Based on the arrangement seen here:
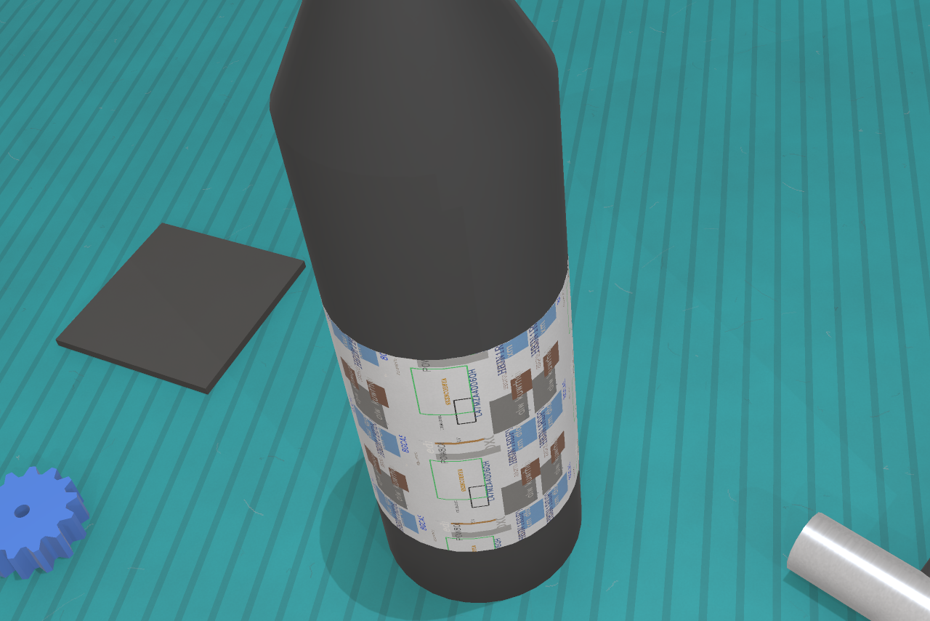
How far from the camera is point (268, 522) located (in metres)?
0.526

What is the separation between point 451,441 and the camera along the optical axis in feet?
1.333

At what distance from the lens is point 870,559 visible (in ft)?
1.485

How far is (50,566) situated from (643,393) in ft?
0.931

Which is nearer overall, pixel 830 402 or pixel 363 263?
pixel 363 263

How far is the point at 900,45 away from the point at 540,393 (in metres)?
0.449

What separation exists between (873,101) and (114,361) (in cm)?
46.2

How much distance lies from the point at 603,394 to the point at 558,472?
0.376 ft

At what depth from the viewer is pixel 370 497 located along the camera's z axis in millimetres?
530

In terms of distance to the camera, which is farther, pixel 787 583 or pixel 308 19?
pixel 787 583

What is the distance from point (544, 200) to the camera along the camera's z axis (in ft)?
1.160

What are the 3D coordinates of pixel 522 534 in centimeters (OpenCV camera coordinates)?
(2.3, 8.9, 45.7)

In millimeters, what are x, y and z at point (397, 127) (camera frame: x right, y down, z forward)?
(-19, -50, 316)

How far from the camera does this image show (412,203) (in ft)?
1.074

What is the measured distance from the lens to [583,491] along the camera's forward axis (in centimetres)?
52.0

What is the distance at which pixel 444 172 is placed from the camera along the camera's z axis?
321 millimetres

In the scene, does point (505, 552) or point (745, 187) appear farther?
point (745, 187)
